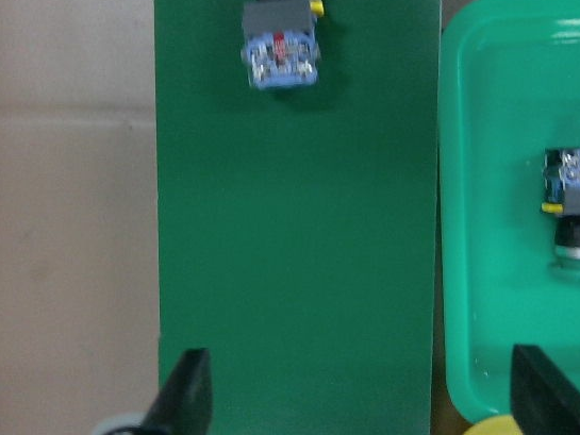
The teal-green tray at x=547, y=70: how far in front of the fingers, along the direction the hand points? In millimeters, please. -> 162mm
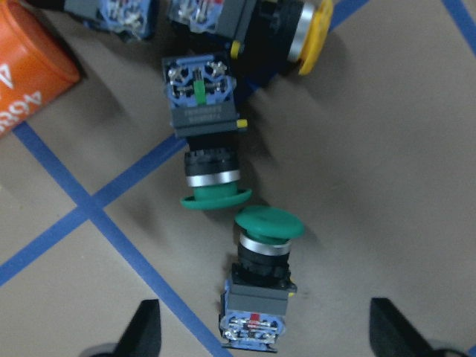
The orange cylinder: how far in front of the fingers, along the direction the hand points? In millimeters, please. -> 6mm
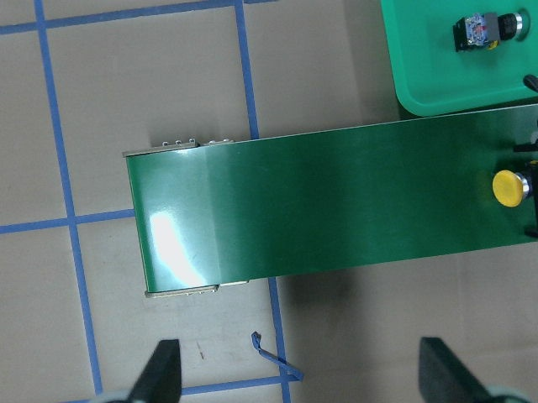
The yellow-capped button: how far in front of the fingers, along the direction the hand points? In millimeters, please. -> 237mm
